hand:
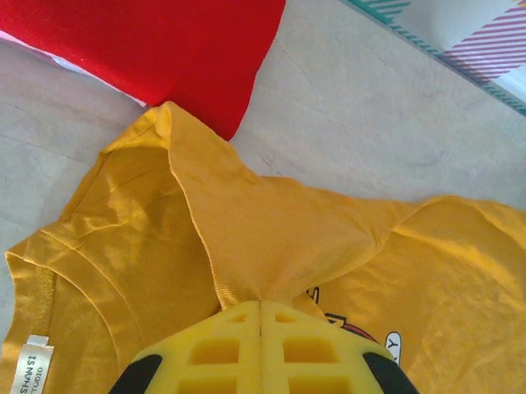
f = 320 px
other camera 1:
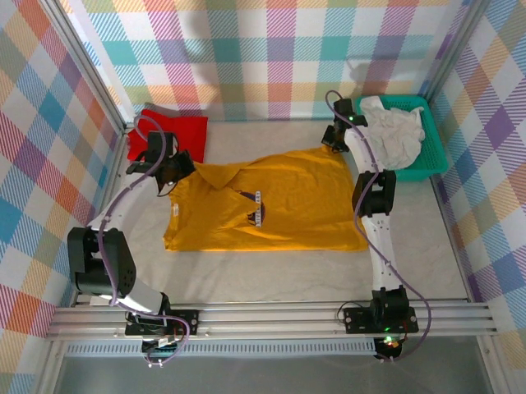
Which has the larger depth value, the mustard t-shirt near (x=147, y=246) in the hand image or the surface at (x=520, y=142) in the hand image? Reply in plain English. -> The surface at (x=520, y=142) in the hand image lies farther out.
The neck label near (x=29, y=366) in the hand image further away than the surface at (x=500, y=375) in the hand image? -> no
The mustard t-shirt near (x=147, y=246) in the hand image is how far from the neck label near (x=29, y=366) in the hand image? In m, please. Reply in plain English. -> approx 0.095 meters
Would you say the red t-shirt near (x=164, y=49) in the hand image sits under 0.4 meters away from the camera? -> yes
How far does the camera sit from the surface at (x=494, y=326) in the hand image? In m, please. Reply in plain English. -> It's roughly 0.349 meters from the lens.
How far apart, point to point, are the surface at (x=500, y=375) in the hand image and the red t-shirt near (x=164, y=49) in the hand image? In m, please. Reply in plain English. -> It's about 0.448 meters.
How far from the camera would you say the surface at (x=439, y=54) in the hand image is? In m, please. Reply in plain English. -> Somewhere near 0.420 meters.
